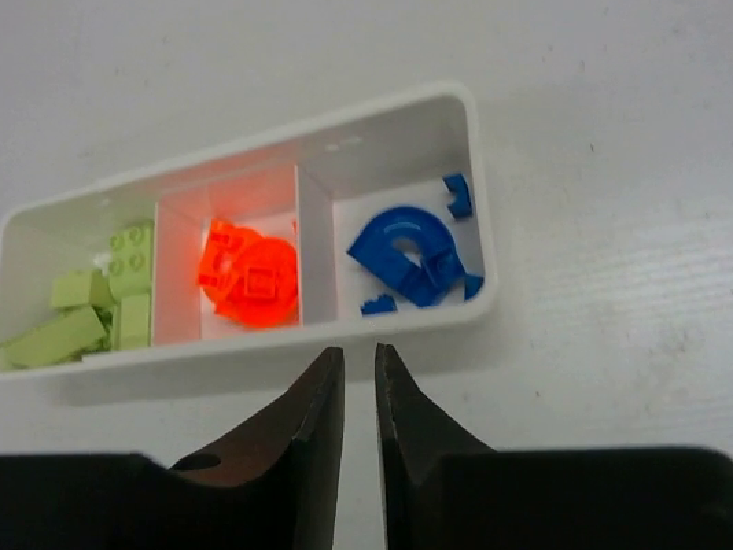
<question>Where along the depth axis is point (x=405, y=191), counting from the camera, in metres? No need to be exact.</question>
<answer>0.28 m</answer>
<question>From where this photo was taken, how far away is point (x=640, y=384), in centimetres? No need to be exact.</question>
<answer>22 cm</answer>
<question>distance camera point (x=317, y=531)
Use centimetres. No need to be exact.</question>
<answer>9 cm</answer>
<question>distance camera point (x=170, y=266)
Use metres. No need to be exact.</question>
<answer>0.29 m</answer>
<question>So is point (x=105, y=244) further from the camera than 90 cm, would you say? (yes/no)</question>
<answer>no</answer>
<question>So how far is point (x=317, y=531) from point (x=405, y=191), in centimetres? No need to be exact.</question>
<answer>21 cm</answer>
